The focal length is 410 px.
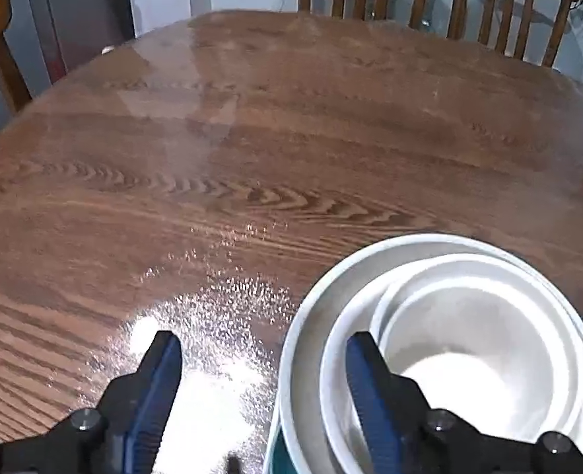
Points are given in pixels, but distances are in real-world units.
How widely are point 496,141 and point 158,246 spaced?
0.328m

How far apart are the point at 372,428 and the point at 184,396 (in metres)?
0.130

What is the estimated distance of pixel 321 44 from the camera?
1.560 ft

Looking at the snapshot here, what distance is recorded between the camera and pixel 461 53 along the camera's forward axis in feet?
1.647

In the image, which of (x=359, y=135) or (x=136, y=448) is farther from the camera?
(x=359, y=135)

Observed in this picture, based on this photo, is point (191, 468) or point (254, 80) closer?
point (191, 468)

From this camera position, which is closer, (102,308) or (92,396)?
(92,396)

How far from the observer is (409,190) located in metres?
0.302

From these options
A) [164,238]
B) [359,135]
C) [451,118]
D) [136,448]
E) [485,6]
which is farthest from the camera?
[485,6]

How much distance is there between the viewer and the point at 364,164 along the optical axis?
31.9 centimetres

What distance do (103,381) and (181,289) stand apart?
72mm

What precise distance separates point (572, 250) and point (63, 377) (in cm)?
37.1

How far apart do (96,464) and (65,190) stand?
0.904 feet

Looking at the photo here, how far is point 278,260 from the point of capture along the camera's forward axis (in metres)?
0.252

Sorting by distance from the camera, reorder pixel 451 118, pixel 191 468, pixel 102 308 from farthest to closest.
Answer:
pixel 451 118
pixel 102 308
pixel 191 468

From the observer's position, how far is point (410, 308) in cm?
14.6

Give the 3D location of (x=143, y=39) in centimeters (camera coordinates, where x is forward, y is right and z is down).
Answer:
(47.9, -19.9, -27.0)

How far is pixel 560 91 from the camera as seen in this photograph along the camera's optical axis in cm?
47.6

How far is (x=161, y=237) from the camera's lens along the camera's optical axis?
258 mm

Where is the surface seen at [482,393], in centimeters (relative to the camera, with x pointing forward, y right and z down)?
(14.9, 8.1, 6.6)

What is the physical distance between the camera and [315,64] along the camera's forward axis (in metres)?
0.434

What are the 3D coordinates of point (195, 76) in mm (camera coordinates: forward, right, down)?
(406, -103, -174)

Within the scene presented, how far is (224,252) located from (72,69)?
112.5 centimetres
